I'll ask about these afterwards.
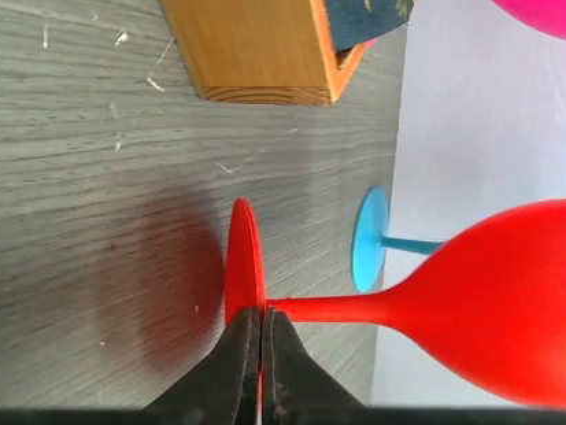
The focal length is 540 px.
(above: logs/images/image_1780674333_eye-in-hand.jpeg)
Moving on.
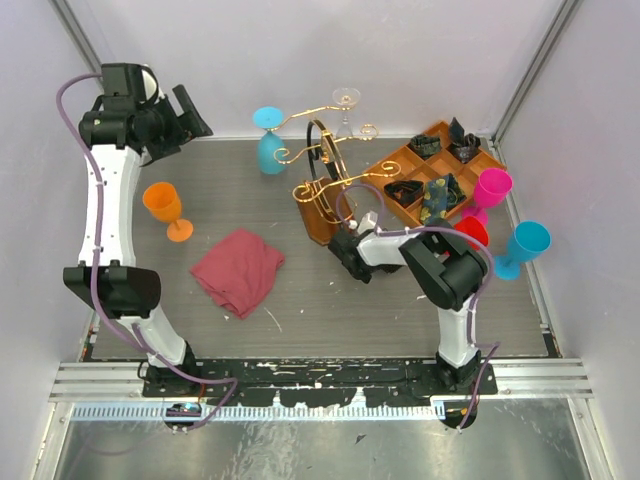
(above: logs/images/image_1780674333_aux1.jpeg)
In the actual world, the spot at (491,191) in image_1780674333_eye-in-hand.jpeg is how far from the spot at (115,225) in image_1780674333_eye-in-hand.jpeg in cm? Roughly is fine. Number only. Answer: 37
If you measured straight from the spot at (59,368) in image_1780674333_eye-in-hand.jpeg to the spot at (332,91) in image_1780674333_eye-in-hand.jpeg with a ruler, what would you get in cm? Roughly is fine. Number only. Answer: 11
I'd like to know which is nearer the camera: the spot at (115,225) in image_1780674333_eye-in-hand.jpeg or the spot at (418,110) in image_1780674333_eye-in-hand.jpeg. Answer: spot at (115,225) in image_1780674333_eye-in-hand.jpeg
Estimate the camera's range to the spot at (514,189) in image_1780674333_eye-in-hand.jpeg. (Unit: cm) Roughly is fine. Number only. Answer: 45
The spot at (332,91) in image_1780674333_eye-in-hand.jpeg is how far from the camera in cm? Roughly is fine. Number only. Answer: 16
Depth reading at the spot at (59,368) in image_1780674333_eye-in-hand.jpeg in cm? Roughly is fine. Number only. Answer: 14
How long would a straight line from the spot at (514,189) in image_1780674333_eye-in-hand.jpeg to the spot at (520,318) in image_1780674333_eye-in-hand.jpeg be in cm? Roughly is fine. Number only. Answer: 33
